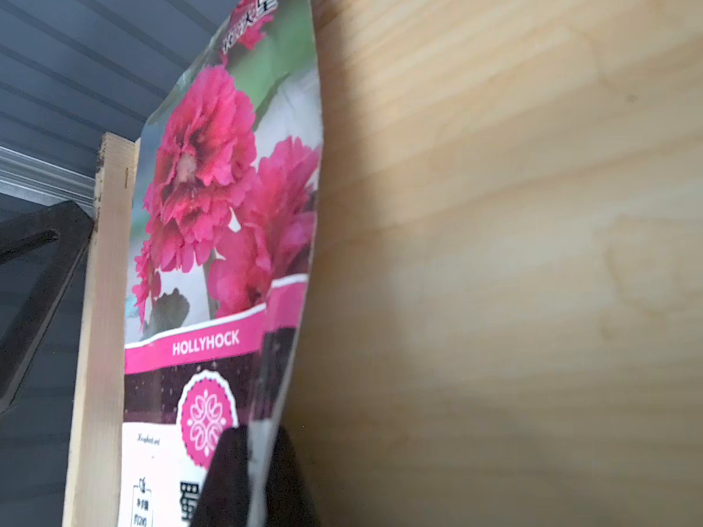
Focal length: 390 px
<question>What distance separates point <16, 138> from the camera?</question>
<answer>About 44.2 cm.</answer>
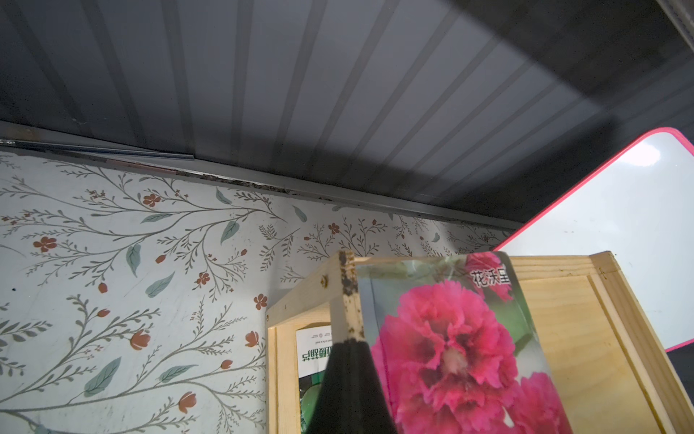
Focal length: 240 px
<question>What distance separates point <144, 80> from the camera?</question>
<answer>About 25.0 cm.</answer>
